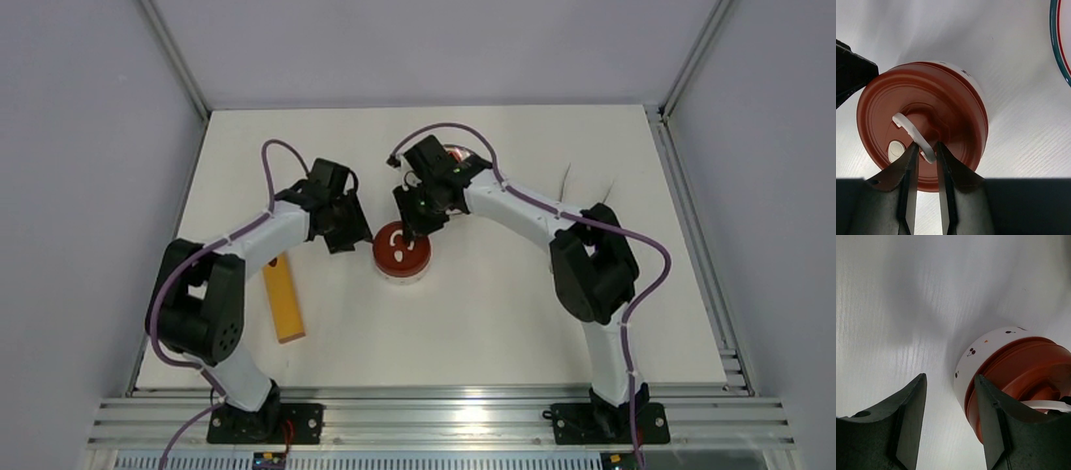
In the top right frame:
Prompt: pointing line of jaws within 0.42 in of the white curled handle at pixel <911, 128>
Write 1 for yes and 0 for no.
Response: 0

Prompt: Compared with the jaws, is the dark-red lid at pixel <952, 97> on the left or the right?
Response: From what I can see, right.

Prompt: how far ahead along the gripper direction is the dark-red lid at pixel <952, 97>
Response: I'd say 0.014 m.

